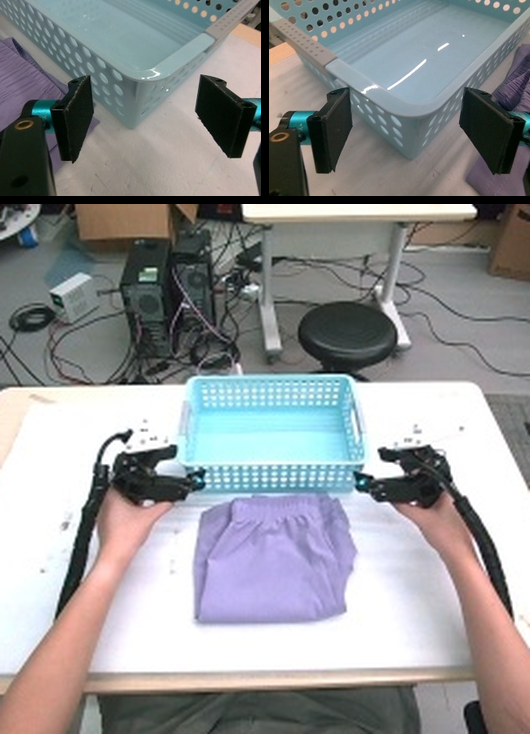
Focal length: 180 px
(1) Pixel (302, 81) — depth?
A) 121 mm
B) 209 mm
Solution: B
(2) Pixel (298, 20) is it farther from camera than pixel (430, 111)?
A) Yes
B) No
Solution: A
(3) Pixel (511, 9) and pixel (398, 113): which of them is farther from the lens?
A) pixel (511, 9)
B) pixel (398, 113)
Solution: A
